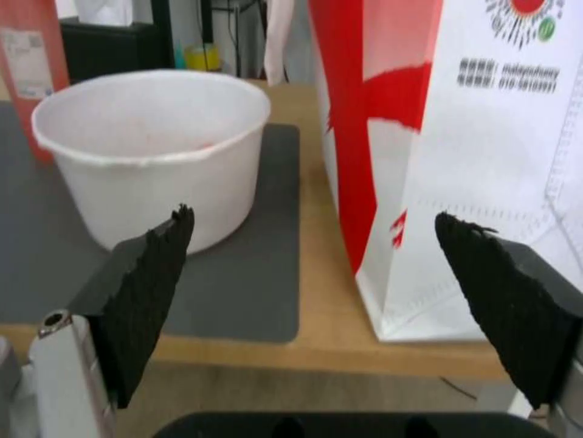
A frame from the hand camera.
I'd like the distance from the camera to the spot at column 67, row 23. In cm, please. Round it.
About 63 cm.

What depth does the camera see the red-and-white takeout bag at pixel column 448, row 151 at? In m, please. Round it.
It's 0.18 m away.

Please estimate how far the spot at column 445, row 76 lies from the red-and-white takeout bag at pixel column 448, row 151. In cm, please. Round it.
Around 4 cm.

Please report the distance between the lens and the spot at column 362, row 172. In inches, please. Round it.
About 9 in from the camera.

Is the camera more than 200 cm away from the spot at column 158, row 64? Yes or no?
No

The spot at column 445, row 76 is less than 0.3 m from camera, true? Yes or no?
Yes

